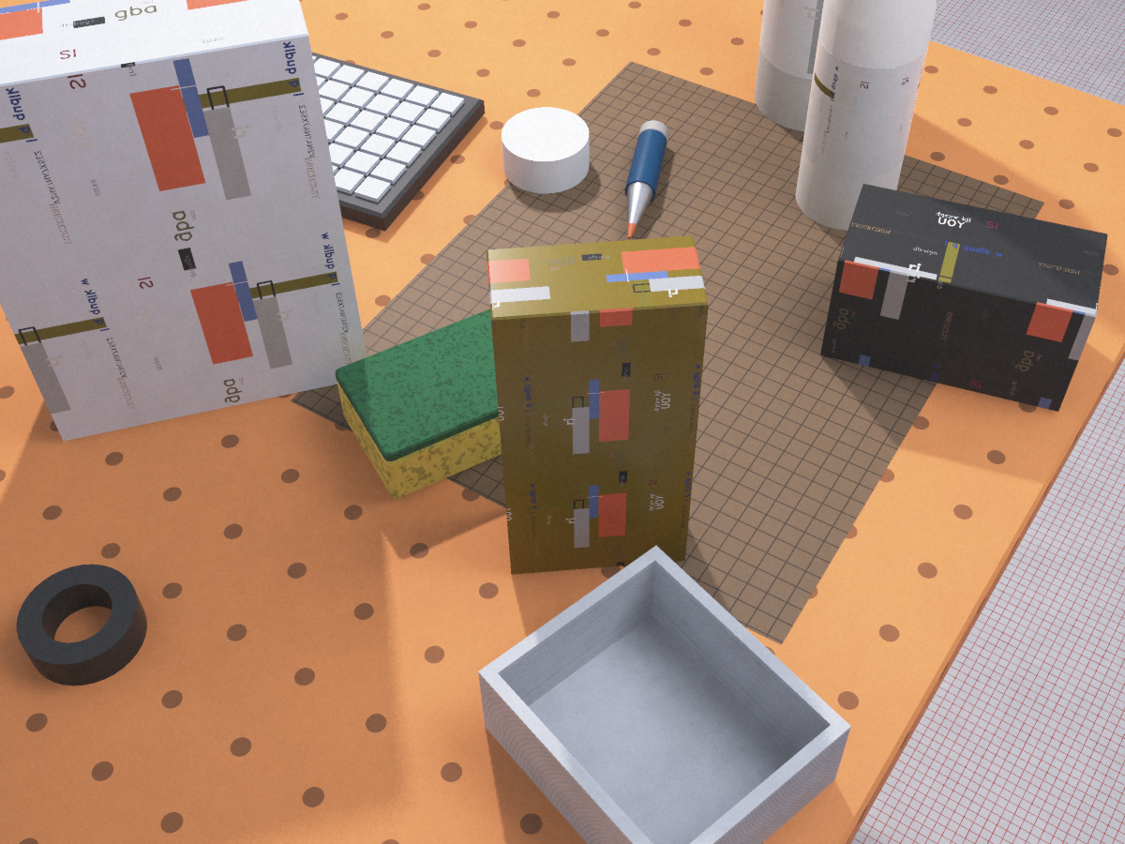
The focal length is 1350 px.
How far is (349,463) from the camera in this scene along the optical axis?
2.314 feet

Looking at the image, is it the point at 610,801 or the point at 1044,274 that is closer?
the point at 610,801

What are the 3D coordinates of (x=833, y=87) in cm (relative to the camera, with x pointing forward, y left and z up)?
(75.2, -15.1, 18.6)

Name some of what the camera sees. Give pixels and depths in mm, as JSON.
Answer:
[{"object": "box", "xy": [964, 295], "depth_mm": 684}]

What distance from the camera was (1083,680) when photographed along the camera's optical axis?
1.68 meters

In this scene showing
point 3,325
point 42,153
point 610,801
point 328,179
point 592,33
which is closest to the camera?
point 610,801

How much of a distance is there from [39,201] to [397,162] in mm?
281

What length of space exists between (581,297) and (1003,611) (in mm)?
1369

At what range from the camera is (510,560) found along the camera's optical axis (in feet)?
2.12

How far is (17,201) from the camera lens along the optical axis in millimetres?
602

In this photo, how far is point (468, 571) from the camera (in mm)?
660

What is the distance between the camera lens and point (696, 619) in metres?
0.60

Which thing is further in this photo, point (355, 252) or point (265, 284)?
point (355, 252)

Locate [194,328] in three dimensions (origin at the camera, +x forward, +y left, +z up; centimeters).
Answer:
(68.4, 18.7, 4.7)

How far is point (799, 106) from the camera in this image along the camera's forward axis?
869 mm

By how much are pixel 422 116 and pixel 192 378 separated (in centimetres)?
26.0

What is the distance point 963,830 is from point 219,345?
1.18 meters

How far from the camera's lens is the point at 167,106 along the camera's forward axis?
1.927 feet
